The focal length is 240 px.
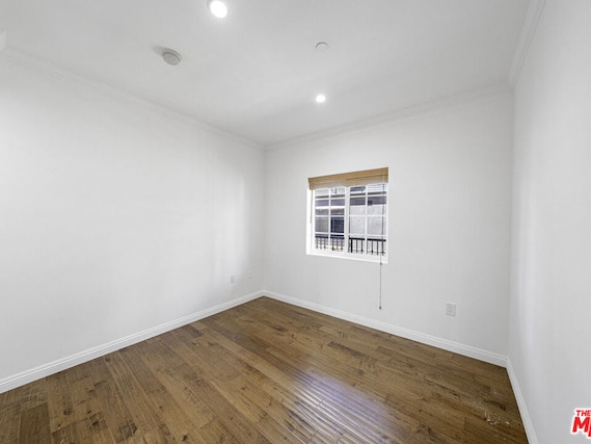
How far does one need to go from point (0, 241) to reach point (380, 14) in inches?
122

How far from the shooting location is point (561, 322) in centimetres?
113

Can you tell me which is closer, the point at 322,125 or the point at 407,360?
the point at 407,360

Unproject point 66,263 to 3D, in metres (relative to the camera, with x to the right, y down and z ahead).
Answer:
(-2.02, 0.37, 2.07)

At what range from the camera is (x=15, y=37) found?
64.8 inches

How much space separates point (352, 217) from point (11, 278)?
340cm

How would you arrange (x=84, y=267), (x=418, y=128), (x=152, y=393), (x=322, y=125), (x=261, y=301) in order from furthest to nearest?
(x=261, y=301), (x=322, y=125), (x=418, y=128), (x=84, y=267), (x=152, y=393)

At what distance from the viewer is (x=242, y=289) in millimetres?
3765

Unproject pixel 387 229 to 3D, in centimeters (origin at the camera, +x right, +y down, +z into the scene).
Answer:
(109, 9, 289)

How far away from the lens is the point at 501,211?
7.42 feet

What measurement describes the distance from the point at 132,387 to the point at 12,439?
626 mm

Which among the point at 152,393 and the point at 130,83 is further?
the point at 130,83

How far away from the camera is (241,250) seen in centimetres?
375

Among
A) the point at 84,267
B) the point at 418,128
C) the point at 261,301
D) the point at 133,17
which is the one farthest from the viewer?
the point at 261,301

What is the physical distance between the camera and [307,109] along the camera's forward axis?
277 centimetres

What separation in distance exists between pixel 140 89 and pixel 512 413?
4.06 m

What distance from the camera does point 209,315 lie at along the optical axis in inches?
127

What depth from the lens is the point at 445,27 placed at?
161cm

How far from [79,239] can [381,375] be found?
294 cm

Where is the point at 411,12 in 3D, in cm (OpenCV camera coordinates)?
(70, -127, 149)

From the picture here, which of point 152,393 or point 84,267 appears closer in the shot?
point 152,393

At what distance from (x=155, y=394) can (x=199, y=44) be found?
2.64 meters

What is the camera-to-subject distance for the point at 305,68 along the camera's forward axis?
2.02 metres
